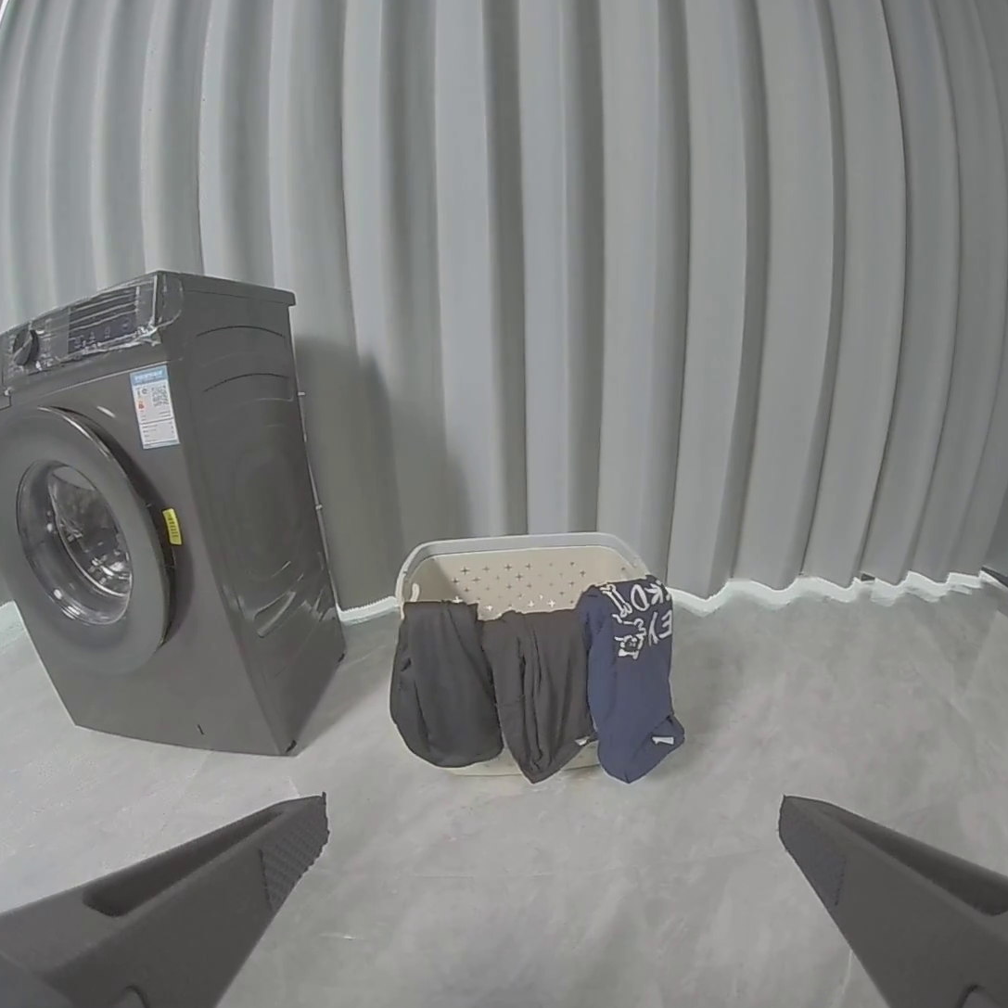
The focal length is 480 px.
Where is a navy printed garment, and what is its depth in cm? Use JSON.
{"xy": [631, 674], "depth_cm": 64.1}
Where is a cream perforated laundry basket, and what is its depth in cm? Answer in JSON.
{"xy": [509, 559], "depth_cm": 89.2}
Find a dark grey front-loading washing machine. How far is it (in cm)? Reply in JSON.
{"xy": [145, 507], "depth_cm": 56.9}
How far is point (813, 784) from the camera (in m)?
0.737
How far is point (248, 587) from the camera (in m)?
0.728
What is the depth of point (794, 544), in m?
1.281
